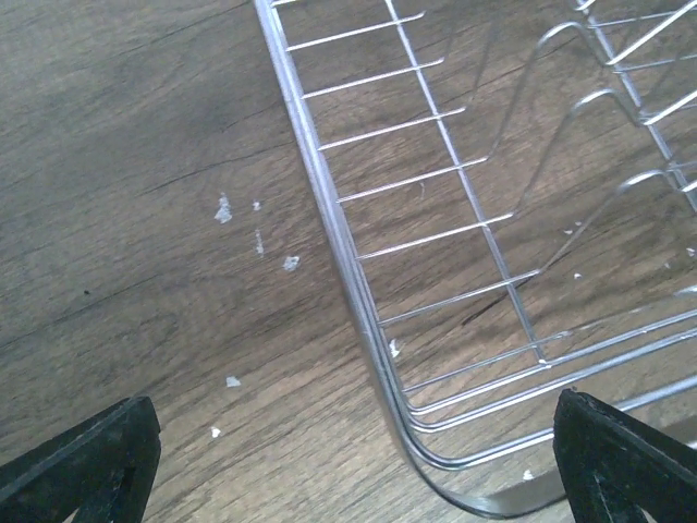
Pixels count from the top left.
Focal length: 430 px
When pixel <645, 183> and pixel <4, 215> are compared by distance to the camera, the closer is pixel <4, 215>.
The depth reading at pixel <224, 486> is 19 centimeters.
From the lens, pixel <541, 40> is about 26 centimeters away.
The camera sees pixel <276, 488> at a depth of 19 centimeters.
